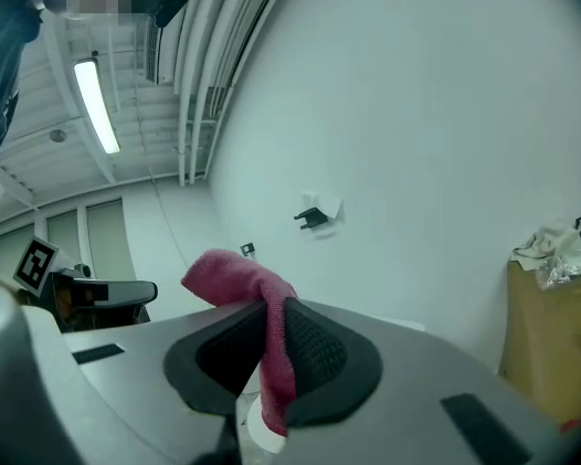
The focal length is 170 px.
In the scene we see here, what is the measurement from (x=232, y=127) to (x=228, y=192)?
31.56 inches

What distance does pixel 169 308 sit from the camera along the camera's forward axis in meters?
2.063

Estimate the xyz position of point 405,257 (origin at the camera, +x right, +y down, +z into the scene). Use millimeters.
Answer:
(477, 109, 625)

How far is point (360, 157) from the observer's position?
655mm

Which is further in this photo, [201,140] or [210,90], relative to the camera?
[201,140]

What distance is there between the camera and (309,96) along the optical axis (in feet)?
2.375

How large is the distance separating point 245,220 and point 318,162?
1.139 m

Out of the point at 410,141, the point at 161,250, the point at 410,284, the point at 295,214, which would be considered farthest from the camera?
the point at 161,250

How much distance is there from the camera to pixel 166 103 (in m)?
1.294

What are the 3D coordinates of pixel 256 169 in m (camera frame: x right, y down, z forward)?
(-0.278, -0.525, 1.315)

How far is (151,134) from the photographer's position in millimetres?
1568

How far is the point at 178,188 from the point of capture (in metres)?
2.480

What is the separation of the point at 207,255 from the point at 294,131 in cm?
98.9

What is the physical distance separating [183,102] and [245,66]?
65.7 cm

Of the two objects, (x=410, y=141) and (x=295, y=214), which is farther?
(x=295, y=214)

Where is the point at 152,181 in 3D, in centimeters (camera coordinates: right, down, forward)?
(-235.3, -85.0, 226.4)

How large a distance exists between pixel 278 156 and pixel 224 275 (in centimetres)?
109.0

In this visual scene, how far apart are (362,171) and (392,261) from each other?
1.337 ft

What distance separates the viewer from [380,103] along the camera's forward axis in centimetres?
50.6

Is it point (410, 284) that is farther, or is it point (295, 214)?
point (295, 214)

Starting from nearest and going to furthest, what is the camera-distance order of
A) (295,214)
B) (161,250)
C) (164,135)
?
(295,214) < (164,135) < (161,250)

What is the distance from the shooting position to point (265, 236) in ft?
4.921

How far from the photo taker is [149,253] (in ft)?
6.827
